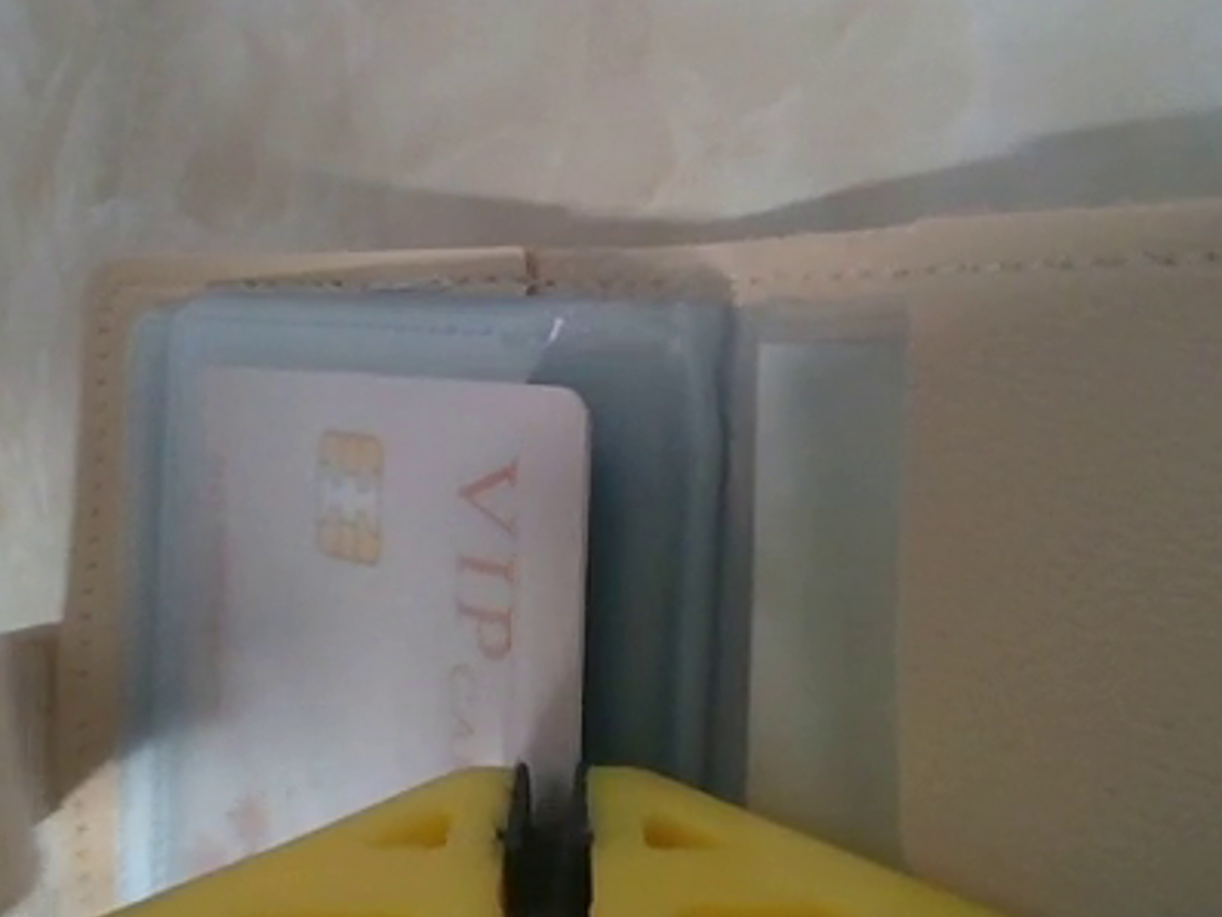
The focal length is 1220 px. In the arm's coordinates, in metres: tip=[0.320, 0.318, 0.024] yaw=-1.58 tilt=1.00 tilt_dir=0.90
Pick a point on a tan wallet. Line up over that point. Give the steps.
Tan wallet: at (1205, 613)
Going straight down, the gripper lands at: (553, 830)
Gap right in the picture ≈ 0.043 m
Gap up in the picture ≈ 0.018 m
Picture right, in the arm's axes = (cos(yaw), sin(yaw)) = (cos(-1.58), sin(-1.58)) = (-0.009, -1.000)
Picture up, in the arm's axes = (-sin(yaw), cos(yaw)) = (1.000, -0.009)
Move = gap right × picture right + gap up × picture up = 0.043 × (-0.009, -1.000) + 0.018 × (1.000, -0.009) = (0.018, -0.043) m
Target = tip + move = (0.320, 0.318) + (0.018, -0.043) = (0.338, 0.275) m
Distance to move = √(0.018² + (-0.043)²) = 0.047 m
Lined up already (within 0.02 m)? 0.047 ≥ 0.02, so no
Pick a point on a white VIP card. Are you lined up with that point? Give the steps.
White VIP card: at (370, 543)
Going straight down, the gripper lands at: (553, 830)
Gap right in the picture ≈ -0.017 m
Gap up in the picture ≈ 0.022 m
Picture right, in the arm's axes = (cos(yaw), sin(yaw)) = (cos(-1.58), sin(-1.58)) = (-0.009, -1.000)
Picture up, in the arm's axes = (-sin(yaw), cos(yaw)) = (1.000, -0.009)
Move = gap right × picture right + gap up × picture up = -0.017 × (-0.009, -1.000) + 0.022 × (1.000, -0.009) = (0.022, 0.017) m
Target = tip + move = (0.320, 0.318) + (0.022, 0.017) = (0.342, 0.335) m
Distance to move = √(0.022² + 0.017²) = 0.028 m
Lined up (within 0.02 m)? 0.028 ≥ 0.02, so no
